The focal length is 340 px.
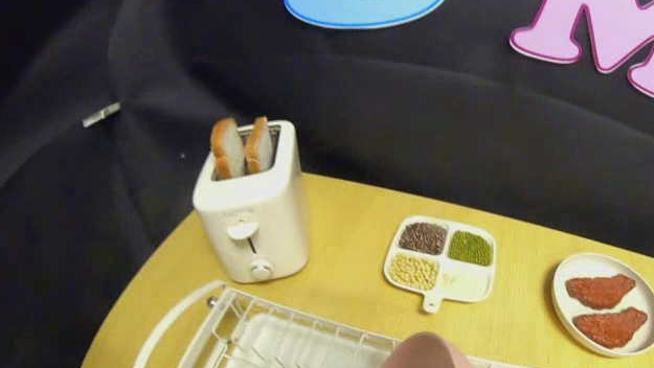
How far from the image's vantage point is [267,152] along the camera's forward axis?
0.463 meters

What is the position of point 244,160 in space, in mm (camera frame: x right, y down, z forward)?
(-111, -40, 449)

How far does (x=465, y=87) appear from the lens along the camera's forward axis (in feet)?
1.686

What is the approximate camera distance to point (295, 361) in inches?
13.58

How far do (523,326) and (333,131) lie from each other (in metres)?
0.507

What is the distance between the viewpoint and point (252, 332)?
383 mm

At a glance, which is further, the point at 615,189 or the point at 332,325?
the point at 615,189

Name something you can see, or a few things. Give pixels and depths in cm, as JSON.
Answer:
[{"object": "white toaster", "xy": [253, 203], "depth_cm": 37.8}]

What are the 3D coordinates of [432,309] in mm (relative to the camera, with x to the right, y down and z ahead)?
(126, 178, 381)

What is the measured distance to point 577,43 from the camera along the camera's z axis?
394 millimetres

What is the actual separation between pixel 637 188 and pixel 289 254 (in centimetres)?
64.2

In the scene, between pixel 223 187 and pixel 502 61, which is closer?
pixel 223 187

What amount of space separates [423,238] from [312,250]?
17.0 cm

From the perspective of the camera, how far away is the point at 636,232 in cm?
50.9

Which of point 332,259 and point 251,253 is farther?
point 332,259

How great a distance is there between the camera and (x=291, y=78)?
0.620 metres

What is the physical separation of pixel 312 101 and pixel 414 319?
467mm

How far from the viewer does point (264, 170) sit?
431mm
